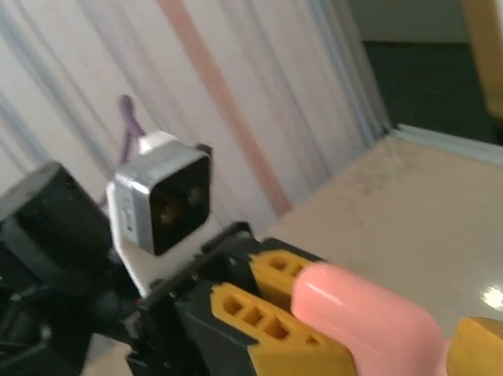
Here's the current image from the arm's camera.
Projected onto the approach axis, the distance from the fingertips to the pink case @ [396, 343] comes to 4.9 cm.
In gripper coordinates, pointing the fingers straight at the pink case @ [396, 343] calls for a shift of 6.3 cm right and 5.4 cm down.
